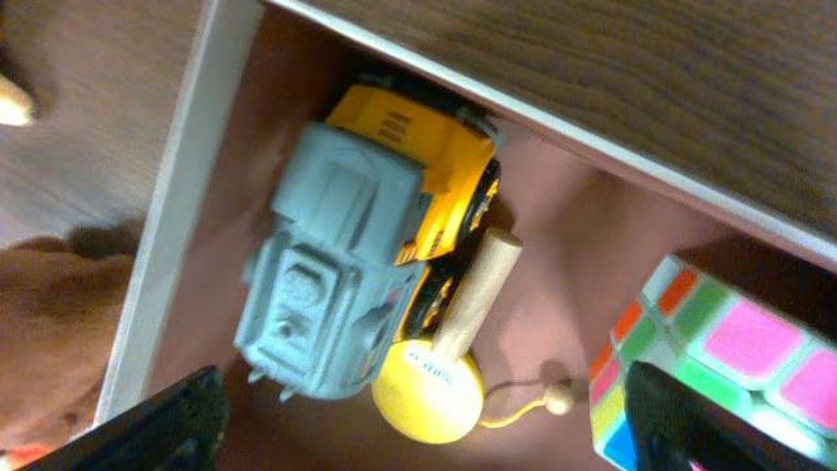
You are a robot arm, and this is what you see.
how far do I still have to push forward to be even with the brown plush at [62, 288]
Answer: 10.3 centimetres
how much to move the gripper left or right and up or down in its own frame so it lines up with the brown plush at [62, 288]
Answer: 17.3 centimetres left and 3.9 centimetres down
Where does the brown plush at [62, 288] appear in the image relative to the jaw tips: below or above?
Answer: above
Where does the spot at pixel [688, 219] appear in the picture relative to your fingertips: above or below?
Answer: above
